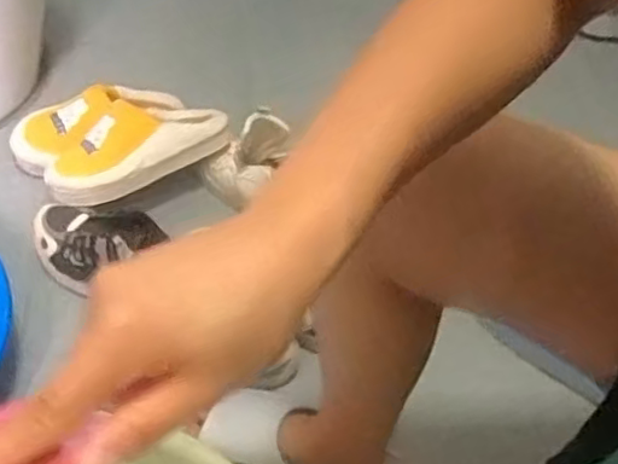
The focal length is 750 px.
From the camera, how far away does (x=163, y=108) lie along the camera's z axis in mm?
1025

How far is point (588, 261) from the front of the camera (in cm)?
47.5

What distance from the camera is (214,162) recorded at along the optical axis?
3.271 ft

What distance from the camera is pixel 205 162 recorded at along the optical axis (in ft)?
3.272

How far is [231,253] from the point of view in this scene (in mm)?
297

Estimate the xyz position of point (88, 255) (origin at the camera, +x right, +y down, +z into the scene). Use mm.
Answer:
(-260, 28, 847)

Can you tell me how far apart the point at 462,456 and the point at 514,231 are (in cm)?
43.0

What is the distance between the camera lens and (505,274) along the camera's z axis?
0.477 meters

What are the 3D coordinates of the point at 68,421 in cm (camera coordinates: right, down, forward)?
(-8.9, 6.9, 26.2)

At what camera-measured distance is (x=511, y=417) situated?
86.0cm

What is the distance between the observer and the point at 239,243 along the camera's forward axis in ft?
0.991

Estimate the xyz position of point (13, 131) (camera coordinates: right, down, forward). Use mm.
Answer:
(-416, -142, 1003)

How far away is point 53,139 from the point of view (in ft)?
3.198
